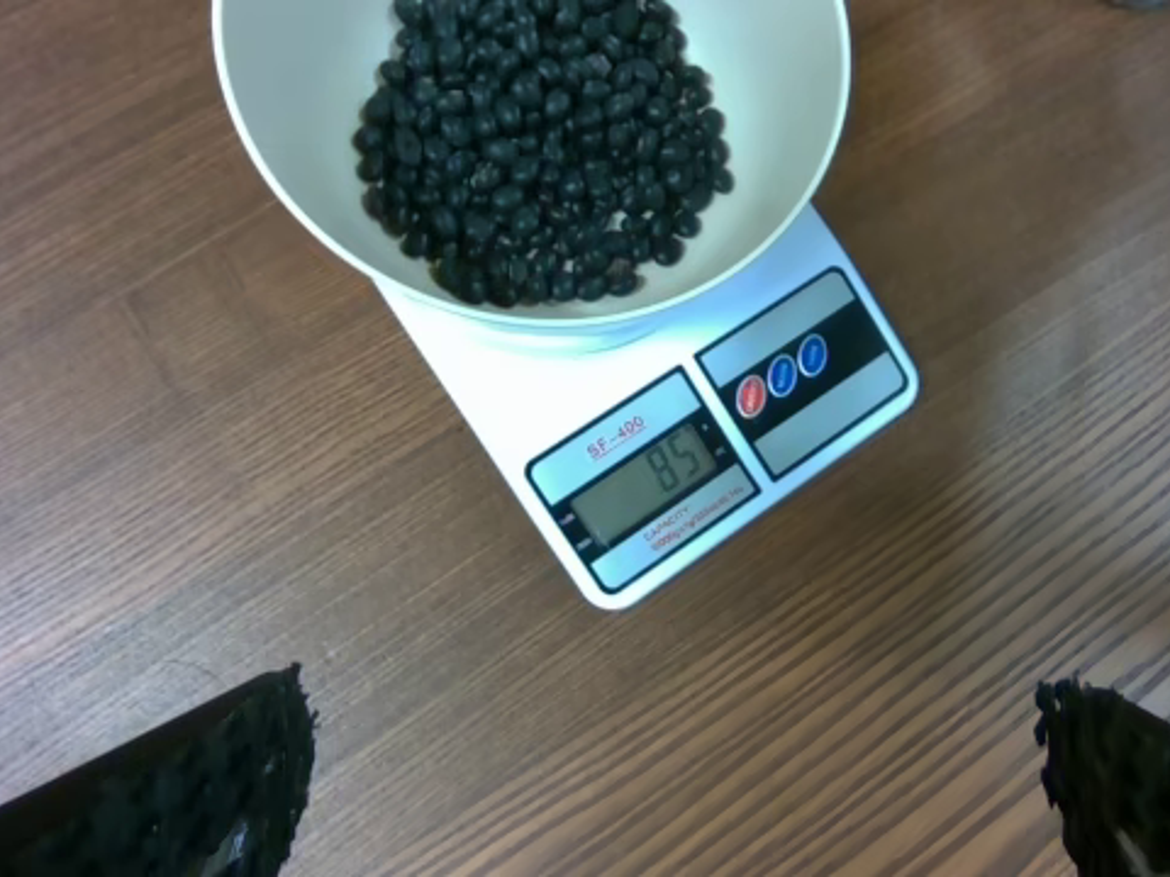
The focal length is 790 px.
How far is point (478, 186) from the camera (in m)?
0.255
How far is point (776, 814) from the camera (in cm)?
29.5
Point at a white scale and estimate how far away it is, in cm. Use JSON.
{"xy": [654, 437], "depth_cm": 28.3}
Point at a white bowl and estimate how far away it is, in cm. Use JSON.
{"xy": [301, 47], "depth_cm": 23.0}
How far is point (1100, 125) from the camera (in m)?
0.353
